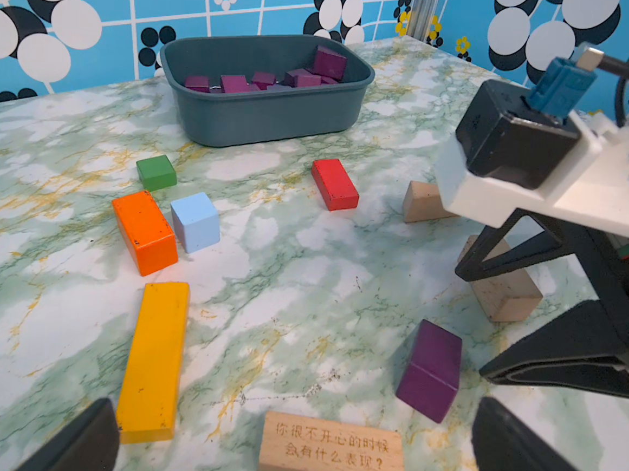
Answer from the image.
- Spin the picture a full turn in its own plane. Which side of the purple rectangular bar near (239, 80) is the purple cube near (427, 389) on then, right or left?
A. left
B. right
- B
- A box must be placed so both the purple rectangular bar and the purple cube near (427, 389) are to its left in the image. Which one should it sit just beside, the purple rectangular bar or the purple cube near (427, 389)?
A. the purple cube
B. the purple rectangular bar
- A
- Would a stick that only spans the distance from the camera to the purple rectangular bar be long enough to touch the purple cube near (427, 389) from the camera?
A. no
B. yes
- B
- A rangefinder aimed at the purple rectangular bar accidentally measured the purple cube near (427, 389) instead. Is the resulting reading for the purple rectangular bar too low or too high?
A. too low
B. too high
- A
